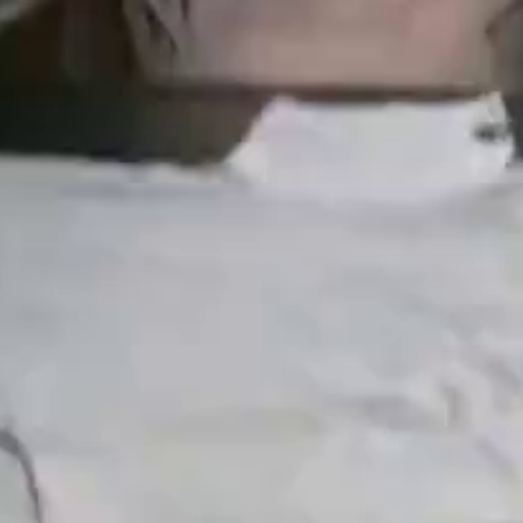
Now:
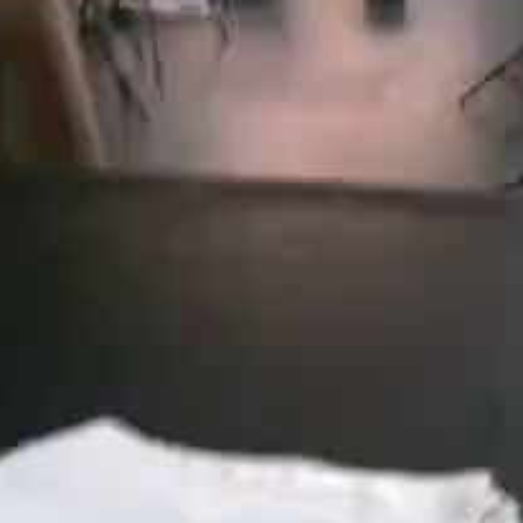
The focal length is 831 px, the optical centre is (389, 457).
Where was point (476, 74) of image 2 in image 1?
[502, 3]
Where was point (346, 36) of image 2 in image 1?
out of view
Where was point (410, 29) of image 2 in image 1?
out of view
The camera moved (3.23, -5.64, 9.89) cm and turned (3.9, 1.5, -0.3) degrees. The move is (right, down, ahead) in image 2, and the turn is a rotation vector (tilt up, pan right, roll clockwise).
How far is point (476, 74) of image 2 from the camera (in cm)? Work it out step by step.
Match in image 1: (502, 3)
Lens distortion: small
With the camera's turn undone = (502, 3) rotated by (-3.9, -1.5, 0.3) degrees = (479, 76)
Parallax in x = 479 - 476 = 3 px, too small to triangulate
Depth ~ 378.6 cm
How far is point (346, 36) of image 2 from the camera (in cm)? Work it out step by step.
Match in image 1: out of view, so can't triangulate
Depth ~ 434.8 cm
